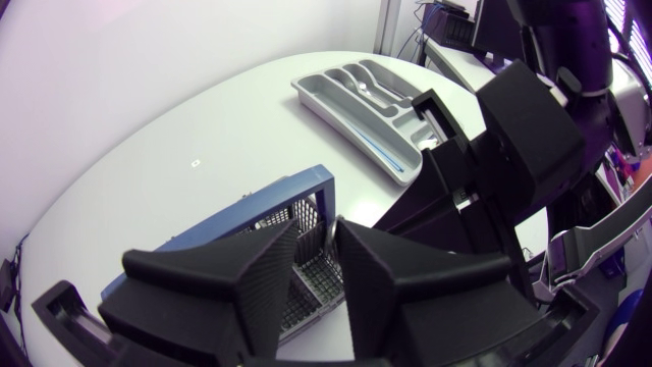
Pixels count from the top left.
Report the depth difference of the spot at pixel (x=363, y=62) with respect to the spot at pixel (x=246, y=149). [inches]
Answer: 6.5
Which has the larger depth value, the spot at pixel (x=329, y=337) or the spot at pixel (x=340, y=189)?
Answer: spot at pixel (x=340, y=189)
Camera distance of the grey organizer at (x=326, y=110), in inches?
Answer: 18.3
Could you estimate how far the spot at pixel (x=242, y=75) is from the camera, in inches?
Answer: 26.3
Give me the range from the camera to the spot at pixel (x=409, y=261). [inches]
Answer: 1.9
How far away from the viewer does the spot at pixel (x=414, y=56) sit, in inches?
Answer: 49.5
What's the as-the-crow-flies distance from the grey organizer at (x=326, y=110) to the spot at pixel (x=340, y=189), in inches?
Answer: 6.6
